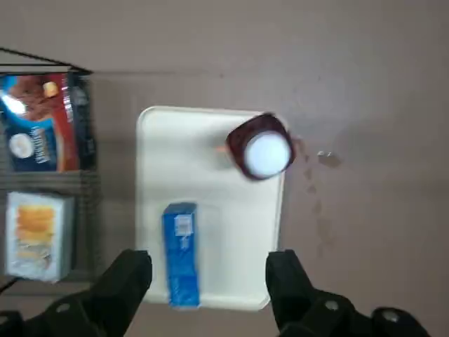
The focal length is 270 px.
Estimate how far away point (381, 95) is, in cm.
46.7
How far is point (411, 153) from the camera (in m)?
0.48
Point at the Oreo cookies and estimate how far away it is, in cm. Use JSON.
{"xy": [181, 253], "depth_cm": 46.5}
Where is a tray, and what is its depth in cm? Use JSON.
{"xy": [210, 168], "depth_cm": 49.6}
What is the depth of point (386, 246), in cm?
51.3
